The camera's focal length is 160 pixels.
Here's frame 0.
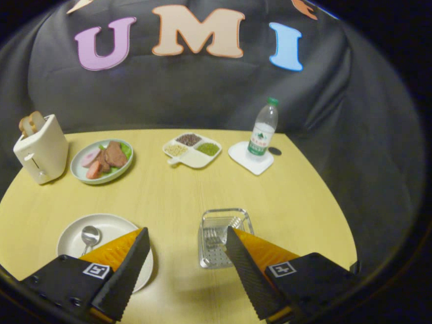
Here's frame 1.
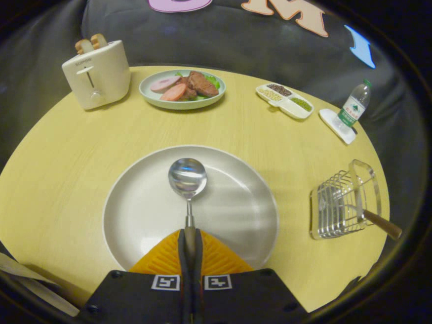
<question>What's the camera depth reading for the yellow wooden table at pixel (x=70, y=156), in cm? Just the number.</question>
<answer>22.1</answer>
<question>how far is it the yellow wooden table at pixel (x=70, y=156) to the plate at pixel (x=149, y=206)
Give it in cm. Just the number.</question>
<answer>21.2</answer>
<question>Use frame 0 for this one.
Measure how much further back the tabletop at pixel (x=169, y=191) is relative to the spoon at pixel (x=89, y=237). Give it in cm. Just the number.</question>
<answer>17.2</answer>
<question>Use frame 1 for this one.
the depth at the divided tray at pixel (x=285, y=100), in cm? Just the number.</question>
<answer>41.0</answer>
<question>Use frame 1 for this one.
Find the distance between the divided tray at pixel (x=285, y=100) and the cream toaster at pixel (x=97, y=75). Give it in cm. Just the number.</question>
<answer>48.4</answer>
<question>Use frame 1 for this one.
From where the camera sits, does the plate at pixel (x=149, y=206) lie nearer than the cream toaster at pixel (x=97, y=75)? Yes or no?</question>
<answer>yes</answer>
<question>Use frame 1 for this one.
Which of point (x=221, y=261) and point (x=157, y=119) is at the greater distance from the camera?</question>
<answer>point (x=157, y=119)</answer>
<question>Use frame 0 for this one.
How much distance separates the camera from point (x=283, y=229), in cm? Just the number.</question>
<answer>34.7</answer>
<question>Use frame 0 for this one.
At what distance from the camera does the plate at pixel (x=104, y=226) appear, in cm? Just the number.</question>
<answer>26.1</answer>
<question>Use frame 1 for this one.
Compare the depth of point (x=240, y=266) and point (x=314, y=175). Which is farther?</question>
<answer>point (x=314, y=175)</answer>
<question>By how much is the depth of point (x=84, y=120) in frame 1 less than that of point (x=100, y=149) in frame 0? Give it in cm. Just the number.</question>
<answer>15.4</answer>
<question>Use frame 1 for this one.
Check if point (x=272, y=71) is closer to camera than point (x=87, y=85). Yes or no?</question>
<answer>no</answer>
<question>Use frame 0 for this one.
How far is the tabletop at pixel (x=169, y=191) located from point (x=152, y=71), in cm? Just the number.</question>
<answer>53.1</answer>
